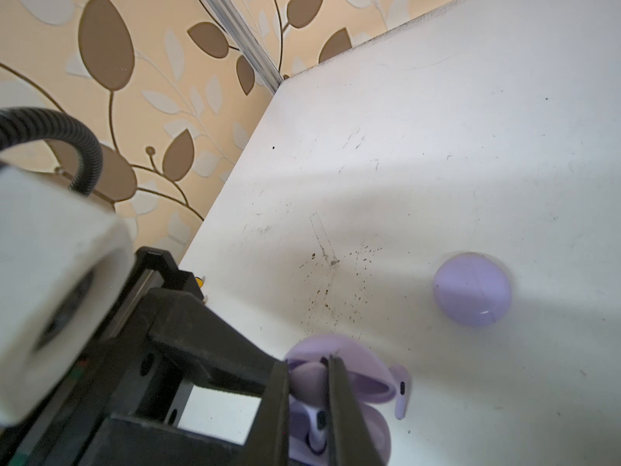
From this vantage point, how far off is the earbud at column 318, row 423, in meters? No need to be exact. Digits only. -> 0.10
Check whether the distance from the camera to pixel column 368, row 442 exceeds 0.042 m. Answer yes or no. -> yes
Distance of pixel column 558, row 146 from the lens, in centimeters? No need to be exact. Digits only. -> 22
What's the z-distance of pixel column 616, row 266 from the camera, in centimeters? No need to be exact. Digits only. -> 17
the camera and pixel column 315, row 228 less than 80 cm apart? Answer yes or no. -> yes
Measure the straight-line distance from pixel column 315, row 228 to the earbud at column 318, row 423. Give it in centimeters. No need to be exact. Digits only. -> 25
